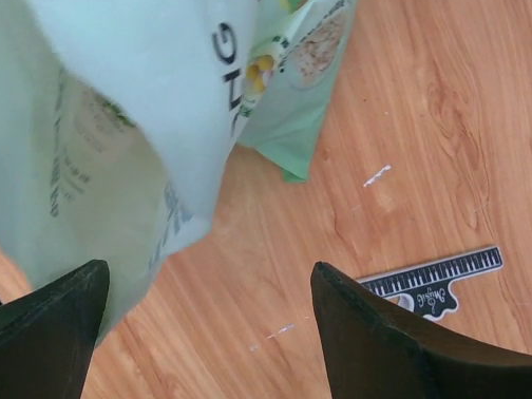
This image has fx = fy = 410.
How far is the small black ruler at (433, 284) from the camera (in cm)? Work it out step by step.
Real span ≈ 4.7 cm
Edges: (428, 262), (442, 318)
Span in pixels = √((442 − 428)² + (318 − 262)²) = 58 px
Distance = focal length × real span / span in pixels = 410 × 4.7 / 58 = 33.2 cm
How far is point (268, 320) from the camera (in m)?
0.334
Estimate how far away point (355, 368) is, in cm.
10.1
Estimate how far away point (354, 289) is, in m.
0.115
